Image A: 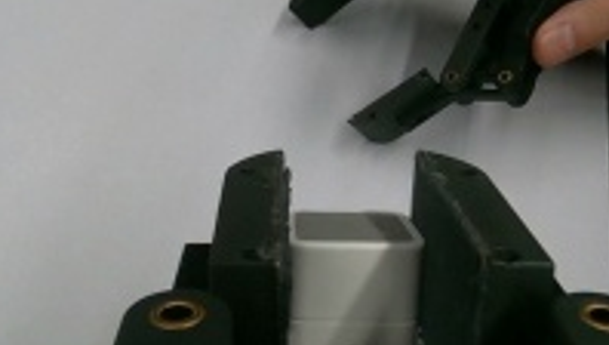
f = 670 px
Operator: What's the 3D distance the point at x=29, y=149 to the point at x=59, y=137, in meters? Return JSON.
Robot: {"result_m": 0.013}
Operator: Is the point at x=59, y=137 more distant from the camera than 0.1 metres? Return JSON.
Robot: {"result": true}
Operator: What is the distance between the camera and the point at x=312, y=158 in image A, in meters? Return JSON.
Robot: {"result_m": 0.296}
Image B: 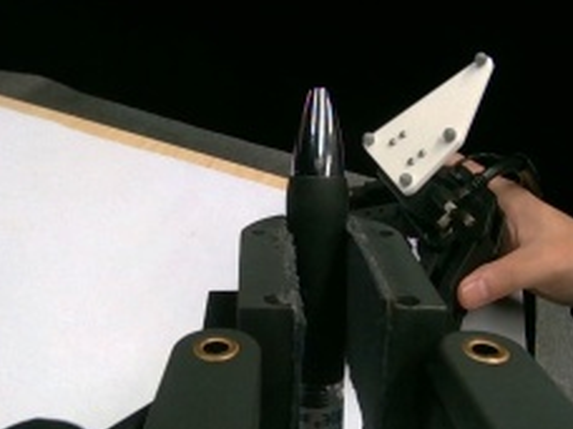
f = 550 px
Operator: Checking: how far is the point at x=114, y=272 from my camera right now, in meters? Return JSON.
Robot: {"result_m": 0.370}
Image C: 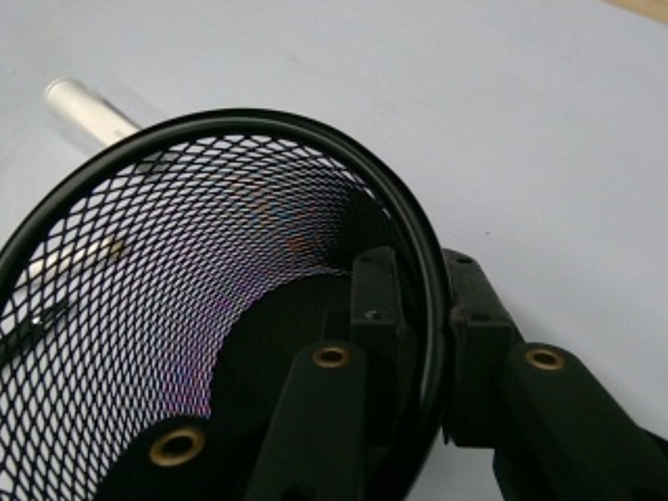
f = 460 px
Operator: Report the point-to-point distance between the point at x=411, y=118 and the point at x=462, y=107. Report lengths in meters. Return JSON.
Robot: {"result_m": 0.029}
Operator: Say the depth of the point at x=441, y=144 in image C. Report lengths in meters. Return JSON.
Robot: {"result_m": 0.243}
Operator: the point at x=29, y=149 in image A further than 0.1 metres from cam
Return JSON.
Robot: {"result": true}
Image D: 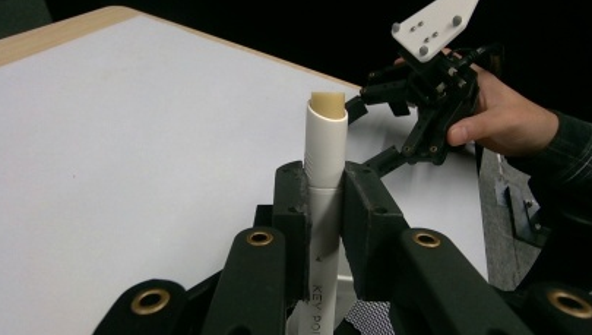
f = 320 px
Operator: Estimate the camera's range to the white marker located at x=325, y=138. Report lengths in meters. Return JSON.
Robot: {"result_m": 0.096}
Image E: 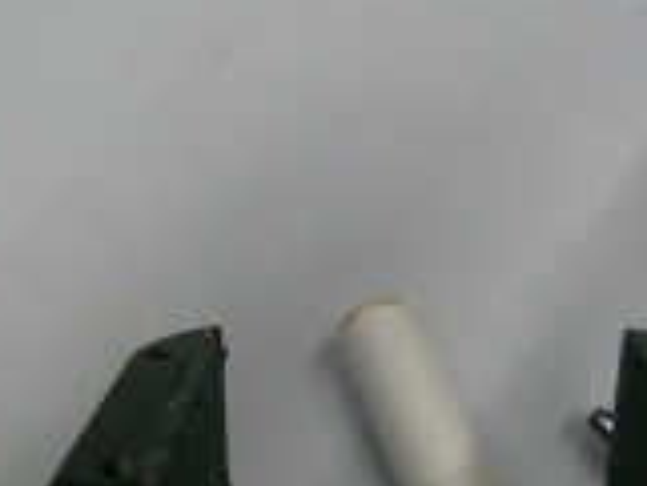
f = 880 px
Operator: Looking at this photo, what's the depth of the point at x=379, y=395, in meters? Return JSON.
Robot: {"result_m": 0.126}
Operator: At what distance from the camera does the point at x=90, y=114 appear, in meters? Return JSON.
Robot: {"result_m": 0.157}
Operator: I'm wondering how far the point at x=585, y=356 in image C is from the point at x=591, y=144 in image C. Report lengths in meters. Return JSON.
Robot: {"result_m": 0.111}
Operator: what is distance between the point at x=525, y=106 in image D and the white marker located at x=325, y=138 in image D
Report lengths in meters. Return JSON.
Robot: {"result_m": 0.279}
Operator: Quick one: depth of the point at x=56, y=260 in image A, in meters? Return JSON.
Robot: {"result_m": 0.248}
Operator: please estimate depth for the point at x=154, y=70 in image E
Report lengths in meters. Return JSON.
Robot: {"result_m": 0.161}
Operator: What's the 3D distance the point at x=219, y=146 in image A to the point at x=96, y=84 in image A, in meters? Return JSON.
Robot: {"result_m": 0.064}
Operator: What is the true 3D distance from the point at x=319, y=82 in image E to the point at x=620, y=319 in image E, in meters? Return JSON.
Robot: {"result_m": 0.067}
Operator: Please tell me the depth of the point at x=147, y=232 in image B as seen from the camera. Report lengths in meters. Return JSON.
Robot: {"result_m": 0.409}
